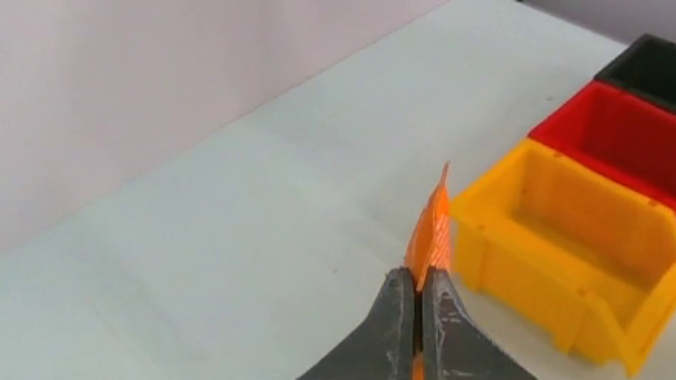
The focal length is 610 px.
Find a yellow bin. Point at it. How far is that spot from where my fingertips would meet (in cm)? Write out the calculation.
Where the fingertips would meet: at (415, 274), depth ≈ 14.9 cm
Yellow bin: at (580, 252), depth ≈ 53.9 cm
Forward = object depth - fingertip depth = 53.9 - 14.9 = 39.0 cm
Right of the fingertips ≈ 14.3 cm
Down from the fingertips ≈ 2.7 cm
Straight-line distance = √(forward² + right² + down²) = √(39.0² + 14.3² + 2.7²) = 41.6 cm
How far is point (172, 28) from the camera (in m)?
0.55
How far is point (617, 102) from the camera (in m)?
0.58
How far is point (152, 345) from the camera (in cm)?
46.4
